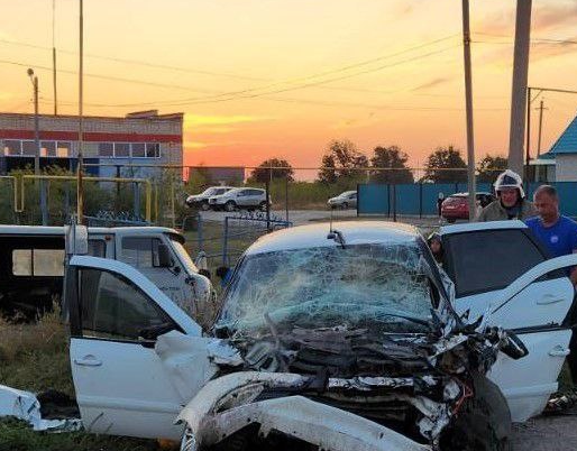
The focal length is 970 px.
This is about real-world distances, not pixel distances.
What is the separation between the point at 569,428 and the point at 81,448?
3.51 meters

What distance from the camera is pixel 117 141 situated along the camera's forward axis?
240 ft

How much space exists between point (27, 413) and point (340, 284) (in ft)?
9.03

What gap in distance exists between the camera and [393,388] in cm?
529

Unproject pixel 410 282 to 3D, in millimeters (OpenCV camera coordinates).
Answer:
(802, 371, 6508)

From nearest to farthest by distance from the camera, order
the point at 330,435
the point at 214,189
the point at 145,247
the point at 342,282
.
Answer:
the point at 330,435, the point at 342,282, the point at 145,247, the point at 214,189

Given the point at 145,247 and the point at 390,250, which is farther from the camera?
the point at 145,247

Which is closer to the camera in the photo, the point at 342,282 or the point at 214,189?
the point at 342,282

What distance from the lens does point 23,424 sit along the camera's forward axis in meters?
7.31

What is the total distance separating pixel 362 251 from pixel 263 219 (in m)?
16.7

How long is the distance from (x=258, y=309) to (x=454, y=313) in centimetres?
127

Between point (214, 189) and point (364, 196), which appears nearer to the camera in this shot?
point (364, 196)

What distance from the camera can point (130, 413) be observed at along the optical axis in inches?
253

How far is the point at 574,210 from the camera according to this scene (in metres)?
45.0

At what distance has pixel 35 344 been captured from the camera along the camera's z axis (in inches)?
403

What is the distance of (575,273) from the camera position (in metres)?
7.64

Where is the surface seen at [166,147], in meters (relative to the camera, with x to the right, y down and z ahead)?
(-9.61, -6.15, 75.98)

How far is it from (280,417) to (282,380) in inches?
9.6

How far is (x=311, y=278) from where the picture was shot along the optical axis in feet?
21.6

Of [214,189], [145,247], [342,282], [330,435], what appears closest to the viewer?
[330,435]

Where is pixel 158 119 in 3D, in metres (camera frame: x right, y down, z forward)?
(-10.13, -8.28, 75.05)

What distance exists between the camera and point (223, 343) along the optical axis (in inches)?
238

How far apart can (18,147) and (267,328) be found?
66.2 metres
